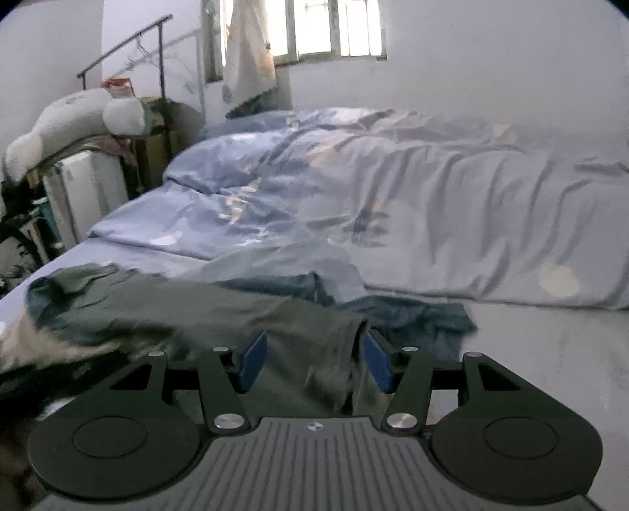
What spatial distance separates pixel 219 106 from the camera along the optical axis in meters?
1.292

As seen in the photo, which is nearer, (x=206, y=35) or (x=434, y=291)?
(x=434, y=291)

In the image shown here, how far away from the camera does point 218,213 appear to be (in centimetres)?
77.2

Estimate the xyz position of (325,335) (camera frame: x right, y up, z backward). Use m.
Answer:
(0.014, -0.084, -0.346)

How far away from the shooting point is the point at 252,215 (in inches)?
29.40

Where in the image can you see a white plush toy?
(75, 118)

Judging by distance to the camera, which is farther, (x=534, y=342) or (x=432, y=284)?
(x=432, y=284)

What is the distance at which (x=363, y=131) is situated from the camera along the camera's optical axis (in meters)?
0.849

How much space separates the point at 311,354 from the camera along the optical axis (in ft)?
1.044

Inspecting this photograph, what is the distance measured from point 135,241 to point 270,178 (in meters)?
0.423

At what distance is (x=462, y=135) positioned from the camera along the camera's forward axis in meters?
0.765

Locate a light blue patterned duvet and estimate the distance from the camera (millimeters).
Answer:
(393, 204), 663 millimeters

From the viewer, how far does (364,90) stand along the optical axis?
1031 millimetres

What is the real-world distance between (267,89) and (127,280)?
3.513ft

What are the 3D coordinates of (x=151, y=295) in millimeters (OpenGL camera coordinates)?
(-228, -41, -364)

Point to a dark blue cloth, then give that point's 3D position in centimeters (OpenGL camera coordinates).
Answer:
(413,315), at (14.2, -7.1, -40.1)

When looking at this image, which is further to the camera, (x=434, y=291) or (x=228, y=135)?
(x=228, y=135)

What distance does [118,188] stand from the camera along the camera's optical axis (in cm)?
110.5

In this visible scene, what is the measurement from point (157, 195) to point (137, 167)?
494mm

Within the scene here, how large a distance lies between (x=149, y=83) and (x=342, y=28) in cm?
117.9
